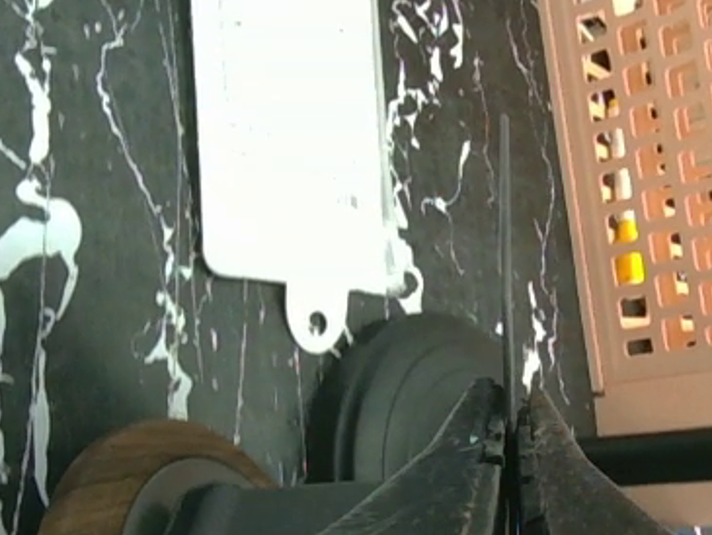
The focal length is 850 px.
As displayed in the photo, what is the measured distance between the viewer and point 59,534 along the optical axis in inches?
7.39

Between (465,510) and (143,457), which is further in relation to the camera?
(143,457)

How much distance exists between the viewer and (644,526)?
0.268 ft

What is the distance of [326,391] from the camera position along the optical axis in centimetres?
26.5

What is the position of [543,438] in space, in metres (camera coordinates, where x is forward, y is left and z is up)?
(0.112, -0.026, -0.023)

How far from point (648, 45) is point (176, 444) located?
0.29 metres

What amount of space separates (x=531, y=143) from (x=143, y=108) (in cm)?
20.9

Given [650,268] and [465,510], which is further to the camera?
[650,268]

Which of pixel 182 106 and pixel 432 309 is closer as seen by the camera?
pixel 182 106

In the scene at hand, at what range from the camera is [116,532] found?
189 millimetres

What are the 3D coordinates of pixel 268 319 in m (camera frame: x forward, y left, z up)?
(0.257, 0.024, -0.015)

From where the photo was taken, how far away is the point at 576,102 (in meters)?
0.41

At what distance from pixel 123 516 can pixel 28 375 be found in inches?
1.53

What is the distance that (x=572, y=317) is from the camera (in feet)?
1.29

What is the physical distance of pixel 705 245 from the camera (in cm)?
36.5

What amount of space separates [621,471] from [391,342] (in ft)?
0.27

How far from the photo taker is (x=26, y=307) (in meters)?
0.21
